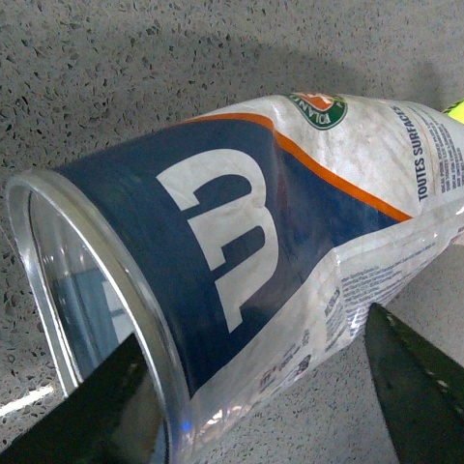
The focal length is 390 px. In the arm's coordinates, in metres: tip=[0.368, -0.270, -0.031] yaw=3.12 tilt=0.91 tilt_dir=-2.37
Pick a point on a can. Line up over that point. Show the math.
Can: pixel (234, 237)
Spot straight below the gripper: (264, 319)
Offset right in the picture: about -0.019 m
Offset up in the picture: about 0.020 m
Picture right, in the arm's axes = (cos(yaw), sin(yaw)) = (cos(3.12), sin(3.12)) = (-1.000, 0.022)
Picture up, in the arm's axes = (-sin(yaw), cos(yaw)) = (-0.022, -1.000)
Move = offset right * picture right + offset up * picture up = -0.019 * (-1.000, 0.022) + 0.020 * (-0.022, -1.000) = (0.019, -0.020) m
New position = tip + move = (0.368, -0.270) + (0.019, -0.020) = (0.387, -0.290) m
Length of the move = sqrt(0.019^2 + (-0.020)^2) = 0.028 m
Lined up to begin with (within 0.02 m)? 0.028 >= 0.02, so no
